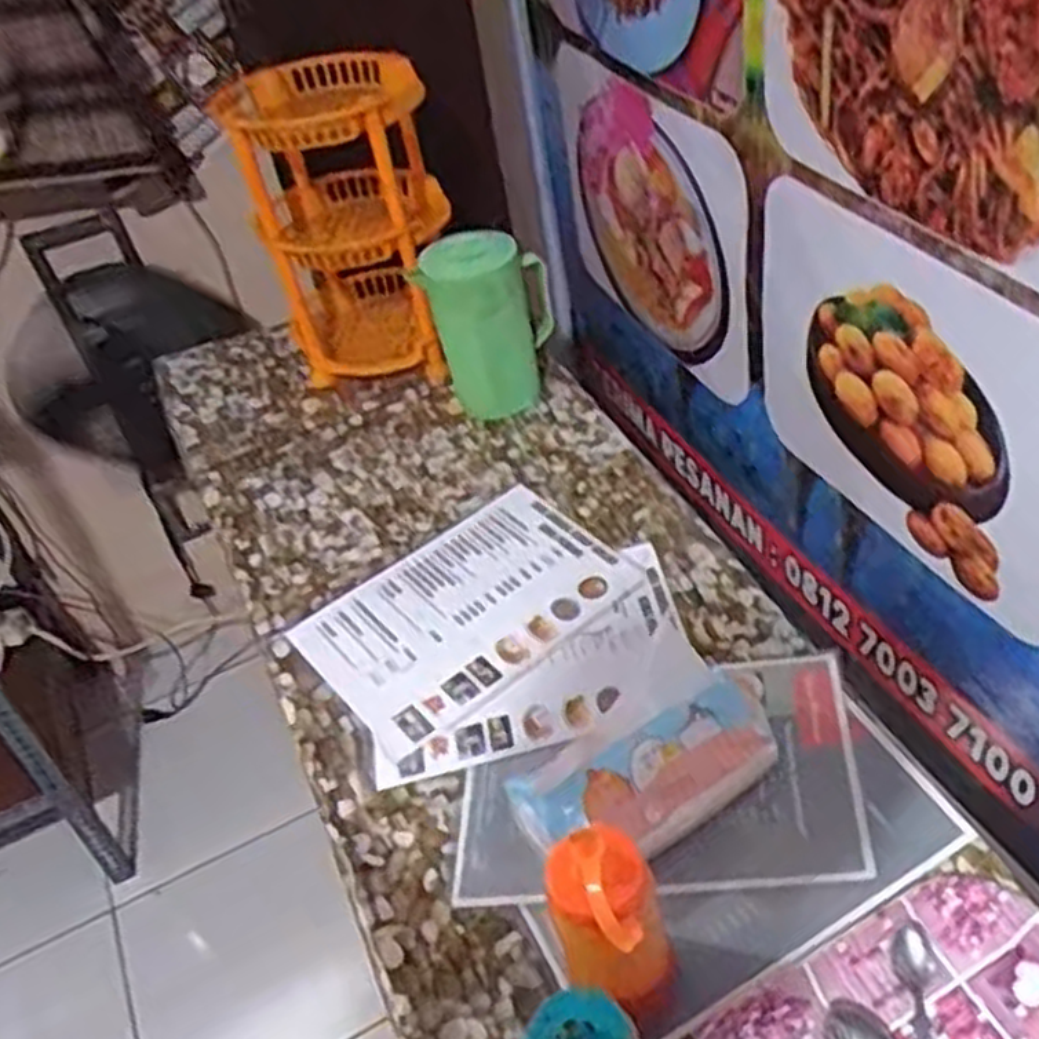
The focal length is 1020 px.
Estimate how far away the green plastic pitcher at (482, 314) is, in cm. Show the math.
Edges: (455, 232), (526, 411)
Actual size ≈ 22.6 cm
Size in pixels = sqrt((526 - 455)^2 + (411 - 232)^2) = 193 px
Distance from the camera = focal length * actual size / size in pixels = 1020 * 22.6 / 193 = 119.4 cm
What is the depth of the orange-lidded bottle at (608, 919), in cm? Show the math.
Edges: (581, 827), (636, 1017)
Actual size ≈ 12.6 cm
Size in pixels = sqrt((636 - 581)^2 + (1017 - 827)^2) = 198 px
Distance from the camera = focal length * actual size / size in pixels = 1020 * 12.6 / 198 = 64.9 cm
